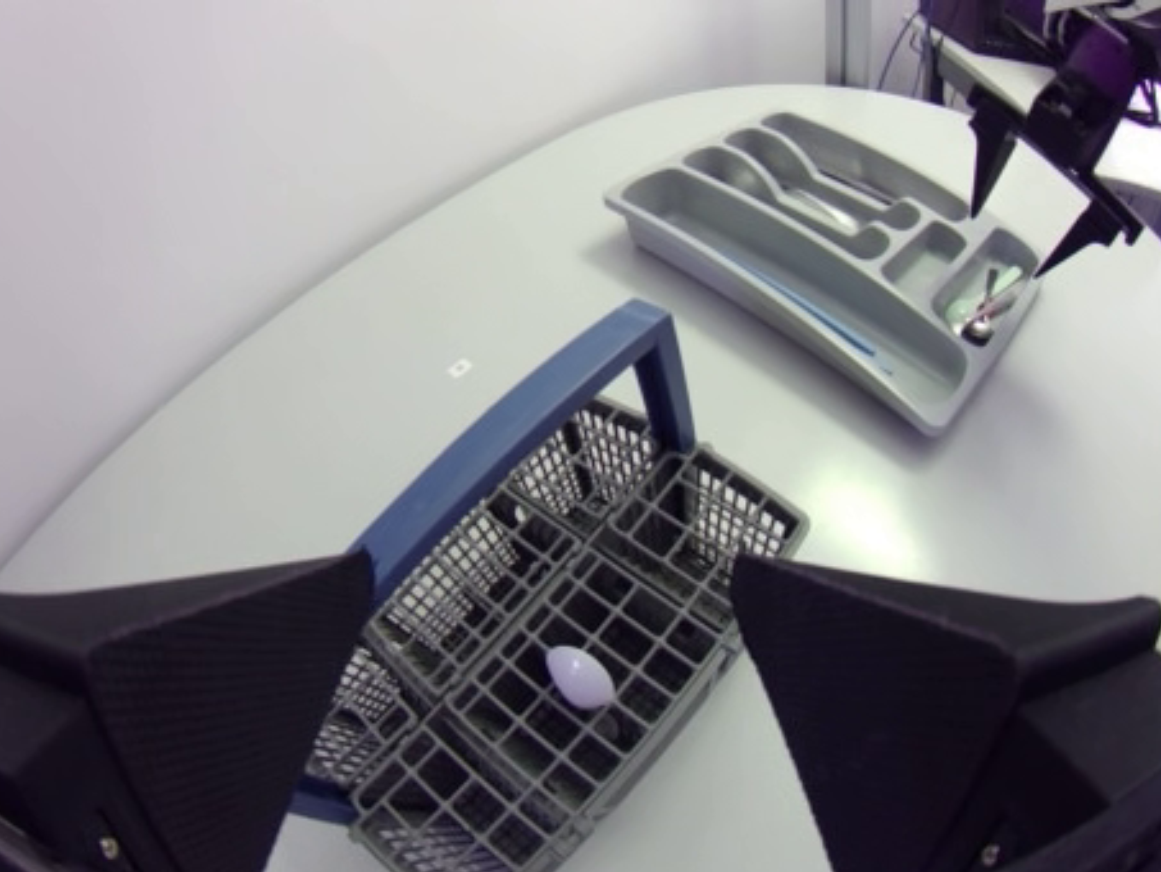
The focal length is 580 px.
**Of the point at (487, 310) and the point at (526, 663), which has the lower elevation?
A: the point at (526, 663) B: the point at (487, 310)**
B: the point at (487, 310)

